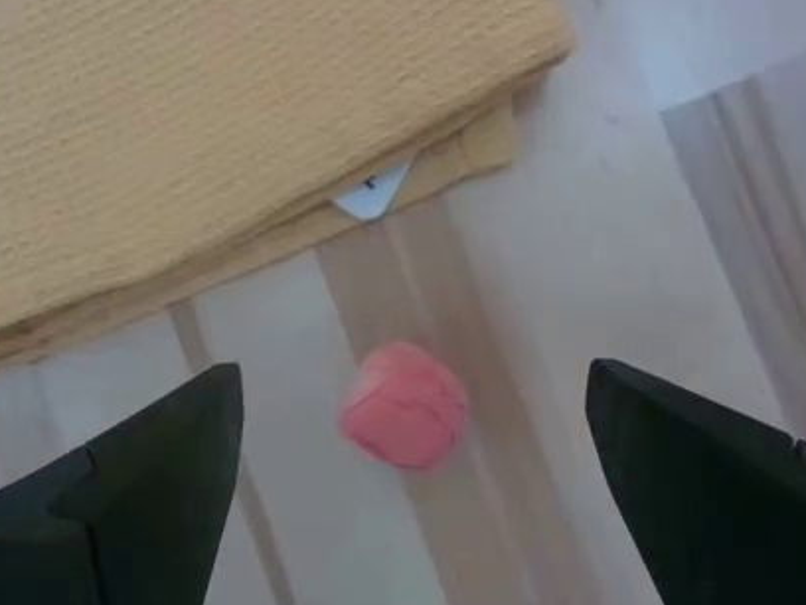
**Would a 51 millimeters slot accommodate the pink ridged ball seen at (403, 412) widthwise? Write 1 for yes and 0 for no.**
1

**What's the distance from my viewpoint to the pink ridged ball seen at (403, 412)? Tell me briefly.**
It's 141 millimeters away.

